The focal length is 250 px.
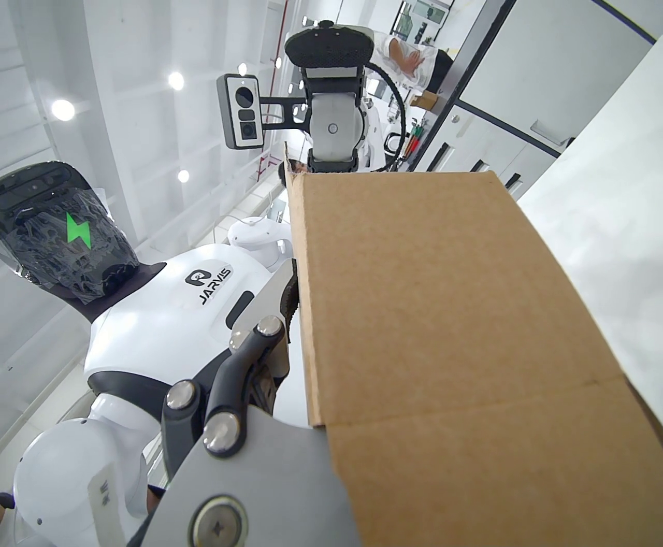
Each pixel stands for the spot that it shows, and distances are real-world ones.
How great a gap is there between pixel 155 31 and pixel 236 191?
3.406 metres

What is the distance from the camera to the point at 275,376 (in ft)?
0.277

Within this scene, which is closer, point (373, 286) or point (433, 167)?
point (373, 286)

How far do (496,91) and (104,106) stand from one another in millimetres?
4391

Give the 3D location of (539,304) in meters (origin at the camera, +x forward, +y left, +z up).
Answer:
(0.070, -0.063, -0.011)

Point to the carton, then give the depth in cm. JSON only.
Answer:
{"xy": [441, 311], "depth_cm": 7.0}

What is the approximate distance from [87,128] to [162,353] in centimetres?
450.4

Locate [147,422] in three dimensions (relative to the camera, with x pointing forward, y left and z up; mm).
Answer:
(306, 225, -201)

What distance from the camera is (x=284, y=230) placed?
23.69 inches

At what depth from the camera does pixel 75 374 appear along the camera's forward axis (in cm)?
355.9

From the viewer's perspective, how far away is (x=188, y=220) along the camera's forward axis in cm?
502.6

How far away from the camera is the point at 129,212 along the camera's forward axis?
150.17 inches

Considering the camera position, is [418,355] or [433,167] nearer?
[418,355]

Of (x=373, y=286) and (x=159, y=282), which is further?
(x=159, y=282)

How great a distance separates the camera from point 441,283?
7.5 centimetres

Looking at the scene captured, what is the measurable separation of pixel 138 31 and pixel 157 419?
4.907m

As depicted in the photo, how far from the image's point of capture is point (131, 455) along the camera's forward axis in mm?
288

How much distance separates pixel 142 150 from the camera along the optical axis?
3761 millimetres
